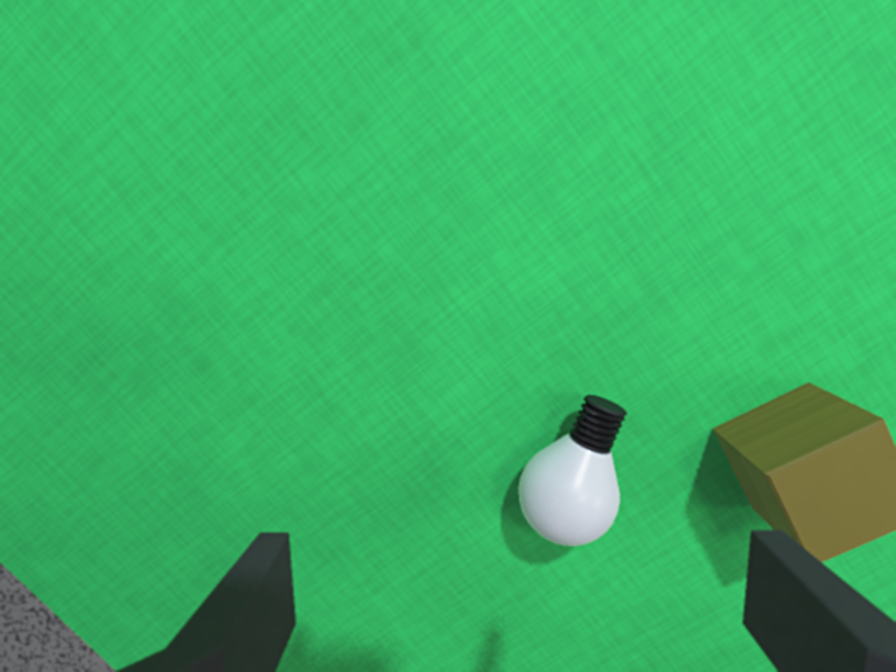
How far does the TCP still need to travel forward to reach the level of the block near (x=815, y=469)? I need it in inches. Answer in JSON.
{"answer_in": 3.6}
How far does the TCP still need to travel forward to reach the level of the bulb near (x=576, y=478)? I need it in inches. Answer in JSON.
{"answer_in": 4.0}
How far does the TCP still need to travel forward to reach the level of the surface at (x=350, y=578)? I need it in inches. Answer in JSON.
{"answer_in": 5.4}
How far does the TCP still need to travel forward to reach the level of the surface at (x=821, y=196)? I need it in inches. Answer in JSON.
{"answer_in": 5.1}
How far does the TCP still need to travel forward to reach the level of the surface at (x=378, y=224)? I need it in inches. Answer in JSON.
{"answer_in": 5.1}
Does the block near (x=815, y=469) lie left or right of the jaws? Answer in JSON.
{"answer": "right"}
